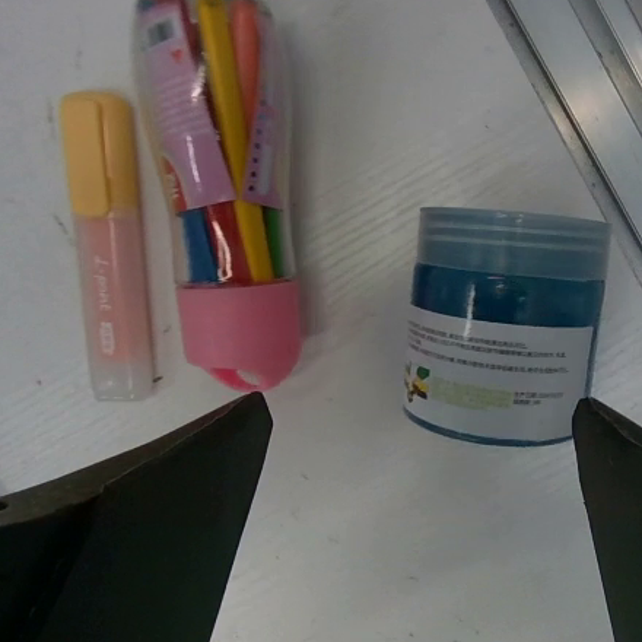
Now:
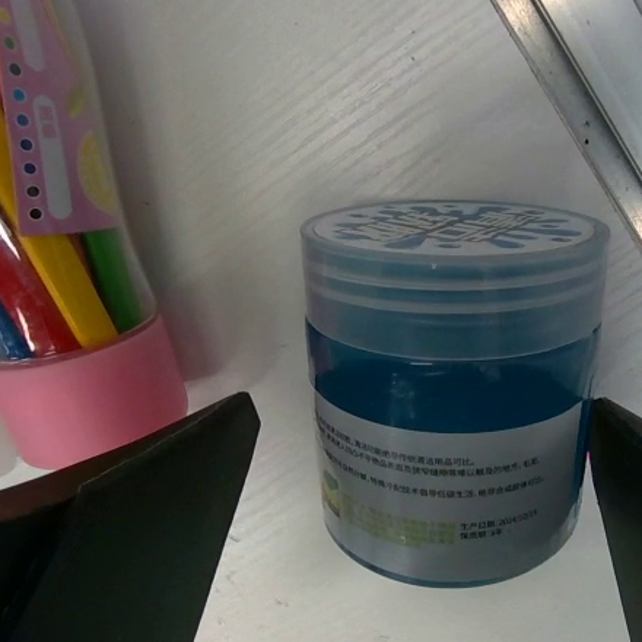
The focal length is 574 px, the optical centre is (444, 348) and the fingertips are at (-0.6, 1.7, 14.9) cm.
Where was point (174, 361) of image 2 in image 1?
[298, 315]
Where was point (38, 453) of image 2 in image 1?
[204, 354]
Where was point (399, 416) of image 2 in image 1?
[477, 311]
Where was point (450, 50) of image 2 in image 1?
[511, 124]
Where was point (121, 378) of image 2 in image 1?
[271, 309]
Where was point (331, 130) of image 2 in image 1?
[428, 167]
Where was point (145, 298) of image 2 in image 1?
[290, 261]
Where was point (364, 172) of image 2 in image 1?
[446, 196]
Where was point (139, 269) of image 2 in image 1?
[289, 242]
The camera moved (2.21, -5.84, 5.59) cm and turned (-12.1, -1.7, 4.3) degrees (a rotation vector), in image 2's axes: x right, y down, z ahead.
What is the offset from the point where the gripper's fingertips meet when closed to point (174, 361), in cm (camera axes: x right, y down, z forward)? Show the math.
Same point in image 1: (298, 315)
Lens distortion: small
Without the rotation = (298, 315) rotated by (12.1, 1.7, -4.3) degrees = (305, 202)
Shift in y = 202 − 361 = -159 px
Pixels from centre = 202 − 348 = -146 px
Depth = (focal length × move down − pixels from centre × move ahead) / shift = (574 × (-5.84) − (-146) × 5.59) / (-159) = (-3352.16 − (-816.14)) / (-159) = -2536.02 / (-159) = 15.9 cm
Right of the camera = (x − centre x) × depth / focal length = (174 − 444) × 15.9 / 574 = -7.5 cm
Down from the camera = (y − centre y) × depth / focal length = (361 − 348) × 15.9 / 574 = 0.4 cm
Offset = (right, down, depth) − fingertips = (-7.5, 0.4, 15.9) − (-0.6, 1.7, 14.9) = (-6.9, -1.3, 1.0) cm
If I closed now, would that point be between the fingertips? no
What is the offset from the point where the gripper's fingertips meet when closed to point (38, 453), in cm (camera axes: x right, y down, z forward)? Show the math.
Same point in image 1: (204, 354)
Lens distortion: small
Without the rotation = (204, 354) rotated by (12.1, 1.7, -4.3) degrees = (216, 250)
Shift in y = 250 − 453 = -203 px
Pixels from centre = 250 − 348 = -98 px
Depth = (focal length × move down − pixels from centre × move ahead) / shift = (574 × (-5.84) − (-98) × 5.59) / (-203) = (-3352.16 − (-547.82)) / (-203) = -2804.34 / (-203) = 13.8 cm
Right of the camera ≈ -9.9 cm
Down from the camera ≈ 2.6 cm
Offset = (right, down, depth) − fingertips = (-9.9, 2.6, 13.8) − (-0.6, 1.7, 14.9) = (-9.3, 0.9, -1.1) cm
If I closed now, would that point be between the fingertips? no
